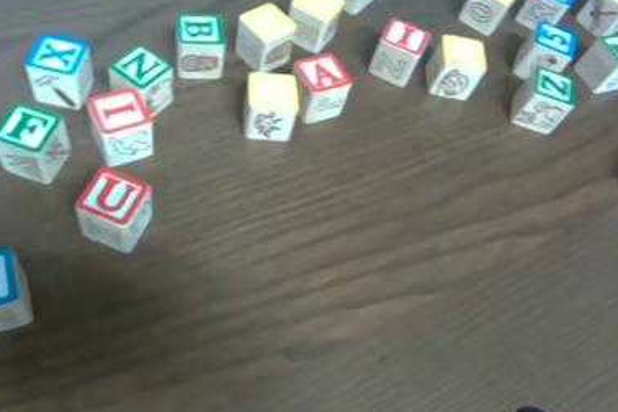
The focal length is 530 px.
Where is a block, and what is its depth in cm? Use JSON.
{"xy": [322, 80], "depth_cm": 34.0}
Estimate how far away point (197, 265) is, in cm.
30.0
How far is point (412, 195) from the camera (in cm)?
34.3
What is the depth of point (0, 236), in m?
0.29
